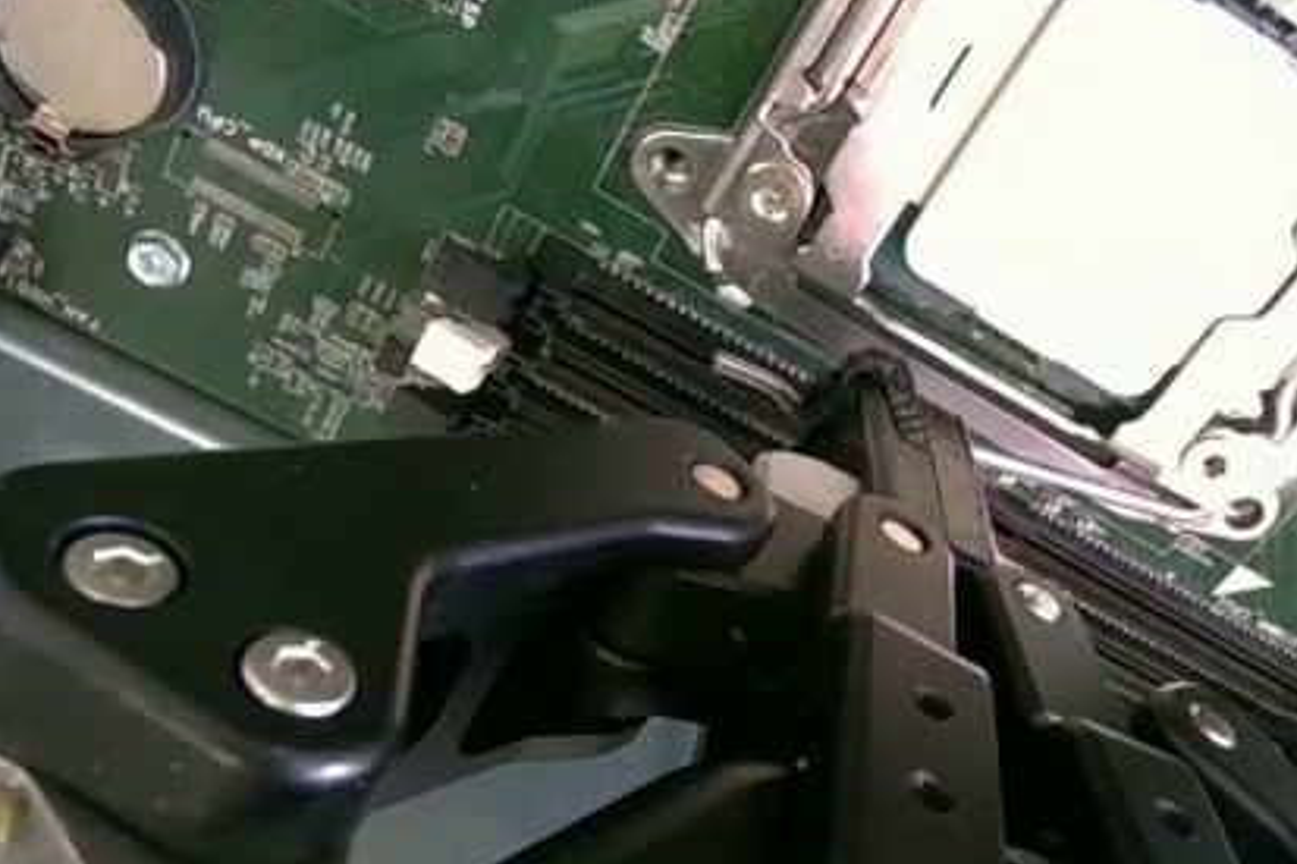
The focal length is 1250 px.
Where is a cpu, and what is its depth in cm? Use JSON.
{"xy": [1128, 164], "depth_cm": 14.7}
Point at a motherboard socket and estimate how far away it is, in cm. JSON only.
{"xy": [752, 177], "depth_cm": 15.2}
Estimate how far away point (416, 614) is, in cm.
8.4
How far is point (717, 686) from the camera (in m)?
0.11
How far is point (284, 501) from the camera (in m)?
0.09
